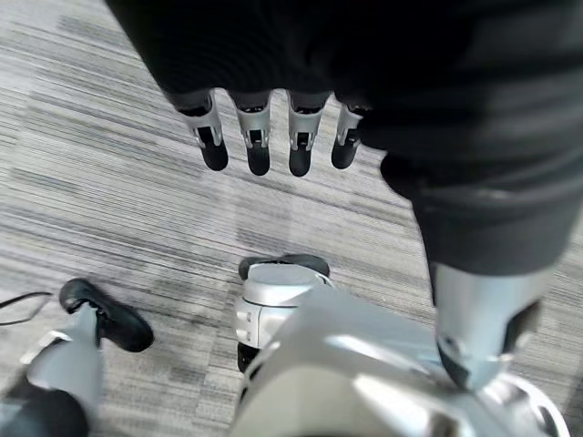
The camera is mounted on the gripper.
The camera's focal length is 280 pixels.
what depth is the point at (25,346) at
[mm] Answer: About 524 mm.
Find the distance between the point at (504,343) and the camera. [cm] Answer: About 8 cm.
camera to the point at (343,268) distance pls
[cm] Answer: About 57 cm.
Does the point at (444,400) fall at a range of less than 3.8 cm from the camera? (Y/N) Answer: N.
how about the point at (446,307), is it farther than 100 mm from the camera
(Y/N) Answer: N.
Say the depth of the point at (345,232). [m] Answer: About 0.56 m.
